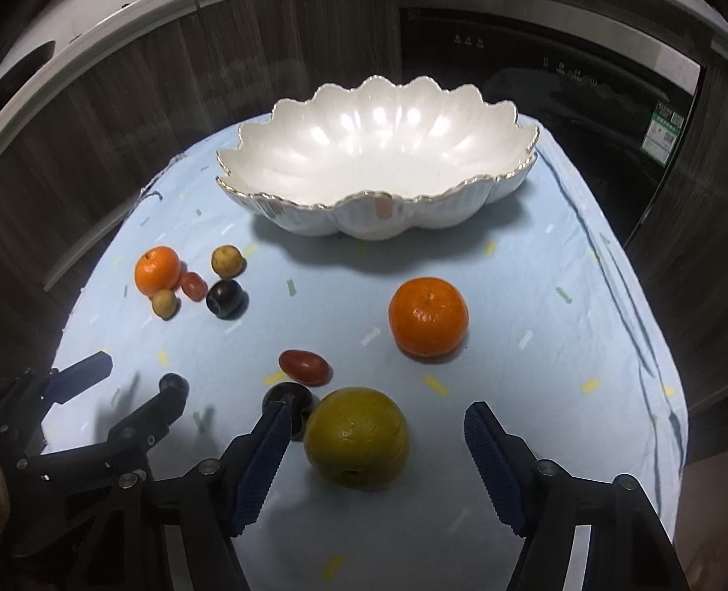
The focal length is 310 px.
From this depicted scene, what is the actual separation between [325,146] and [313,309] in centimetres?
22.5

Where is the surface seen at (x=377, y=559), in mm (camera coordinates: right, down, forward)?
(5, 125, 105)

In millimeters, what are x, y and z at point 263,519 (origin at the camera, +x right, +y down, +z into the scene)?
(-55, 115, 122)

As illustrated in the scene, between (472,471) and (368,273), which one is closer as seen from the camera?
(472,471)

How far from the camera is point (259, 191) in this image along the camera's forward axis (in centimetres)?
25.2

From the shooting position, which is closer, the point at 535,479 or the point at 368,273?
the point at 535,479

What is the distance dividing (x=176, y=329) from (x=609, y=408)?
0.31 metres

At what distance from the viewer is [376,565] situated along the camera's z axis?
103 mm

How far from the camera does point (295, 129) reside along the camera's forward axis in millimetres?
317

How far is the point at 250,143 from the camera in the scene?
0.909 feet

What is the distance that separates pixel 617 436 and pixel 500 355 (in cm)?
9.4

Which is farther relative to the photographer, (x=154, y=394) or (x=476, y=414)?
(x=154, y=394)

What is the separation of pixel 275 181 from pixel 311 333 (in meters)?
0.17

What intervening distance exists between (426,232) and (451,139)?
0.485 ft

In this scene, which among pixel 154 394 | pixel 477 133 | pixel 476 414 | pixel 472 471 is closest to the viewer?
pixel 476 414

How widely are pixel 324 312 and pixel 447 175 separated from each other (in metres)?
0.18

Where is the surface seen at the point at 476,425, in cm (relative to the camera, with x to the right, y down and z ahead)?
(3.7, 4.3, 9.0)

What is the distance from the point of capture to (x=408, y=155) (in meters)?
0.30

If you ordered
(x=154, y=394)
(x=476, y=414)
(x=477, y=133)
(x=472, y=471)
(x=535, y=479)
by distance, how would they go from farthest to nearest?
(x=477, y=133) > (x=154, y=394) > (x=472, y=471) > (x=476, y=414) > (x=535, y=479)

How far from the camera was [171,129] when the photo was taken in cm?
45.0

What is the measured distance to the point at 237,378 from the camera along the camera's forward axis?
176 mm

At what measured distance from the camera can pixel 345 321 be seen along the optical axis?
19.3 cm

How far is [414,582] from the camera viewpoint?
0.09 metres
